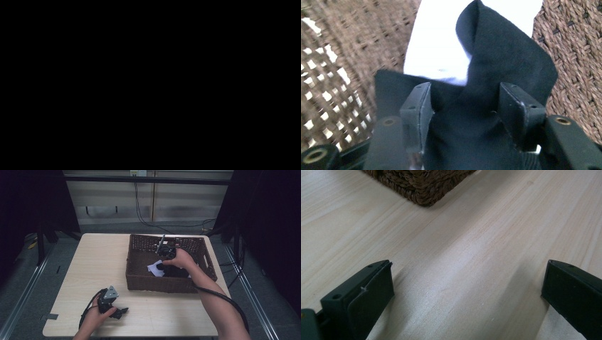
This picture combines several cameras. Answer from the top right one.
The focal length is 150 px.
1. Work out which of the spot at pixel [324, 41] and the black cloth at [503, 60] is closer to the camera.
Pretty sure it's the black cloth at [503, 60].
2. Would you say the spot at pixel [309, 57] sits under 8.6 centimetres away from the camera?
no
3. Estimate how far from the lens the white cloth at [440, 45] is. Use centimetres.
It's about 12.8 centimetres away.
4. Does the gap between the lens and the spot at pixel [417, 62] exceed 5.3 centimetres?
yes
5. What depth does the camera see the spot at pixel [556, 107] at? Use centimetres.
Roughly 14.6 centimetres.
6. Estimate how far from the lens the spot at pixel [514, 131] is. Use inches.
Around 3.1 inches.
